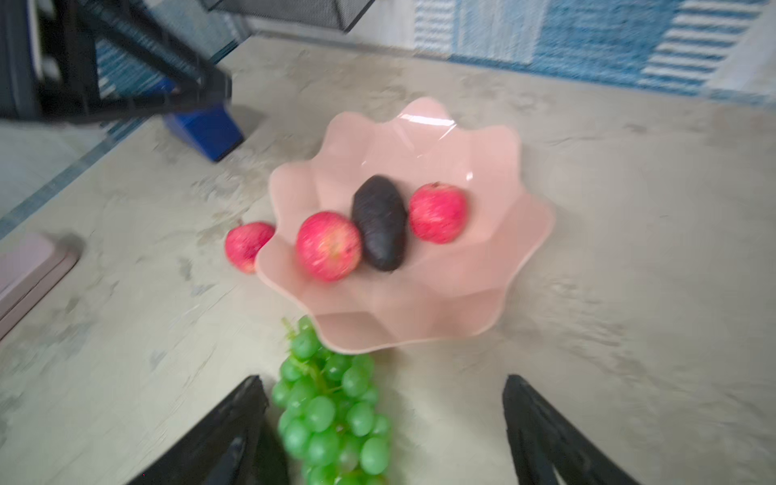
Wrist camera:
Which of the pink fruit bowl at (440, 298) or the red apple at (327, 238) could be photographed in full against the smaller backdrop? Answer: The red apple
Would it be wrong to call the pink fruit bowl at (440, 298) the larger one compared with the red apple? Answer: No
